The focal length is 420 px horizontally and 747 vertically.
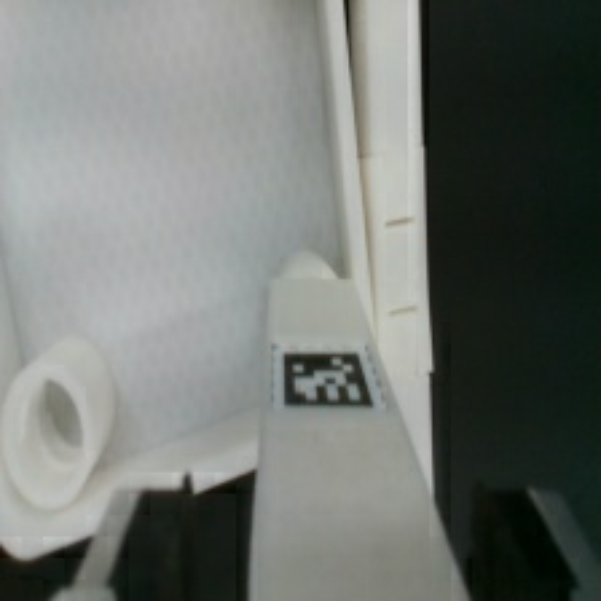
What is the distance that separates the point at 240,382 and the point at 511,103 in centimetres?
14.1

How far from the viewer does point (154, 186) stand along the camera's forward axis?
179mm

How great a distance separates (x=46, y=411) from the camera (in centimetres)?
17.8

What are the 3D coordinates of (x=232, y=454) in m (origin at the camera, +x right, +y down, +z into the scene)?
(-0.029, 0.035, 0.168)

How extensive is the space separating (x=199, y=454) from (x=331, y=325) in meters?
0.076

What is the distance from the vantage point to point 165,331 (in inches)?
7.27

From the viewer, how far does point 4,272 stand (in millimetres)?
175

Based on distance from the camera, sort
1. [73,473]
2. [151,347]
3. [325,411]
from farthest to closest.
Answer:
1. [151,347]
2. [73,473]
3. [325,411]

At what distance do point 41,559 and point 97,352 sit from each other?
0.201 ft

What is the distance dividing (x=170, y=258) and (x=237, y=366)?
0.128ft

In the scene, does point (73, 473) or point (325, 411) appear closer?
point (325, 411)

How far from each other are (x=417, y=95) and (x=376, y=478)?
0.107m

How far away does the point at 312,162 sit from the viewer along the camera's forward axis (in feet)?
0.604

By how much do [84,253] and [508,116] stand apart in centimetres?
18.8

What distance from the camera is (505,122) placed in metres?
0.192

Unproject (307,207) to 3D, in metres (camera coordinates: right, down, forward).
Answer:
(0.001, -0.022, 0.186)

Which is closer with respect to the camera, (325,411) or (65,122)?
(325,411)

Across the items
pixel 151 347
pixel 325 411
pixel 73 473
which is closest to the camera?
pixel 325 411

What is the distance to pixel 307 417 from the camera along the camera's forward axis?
0.094 metres

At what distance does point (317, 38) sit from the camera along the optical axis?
17.9 centimetres

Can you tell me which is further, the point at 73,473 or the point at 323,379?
the point at 73,473

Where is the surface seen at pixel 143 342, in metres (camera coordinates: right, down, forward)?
(-0.070, 0.011, 0.184)

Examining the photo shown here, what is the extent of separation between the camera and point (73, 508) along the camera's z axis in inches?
6.48
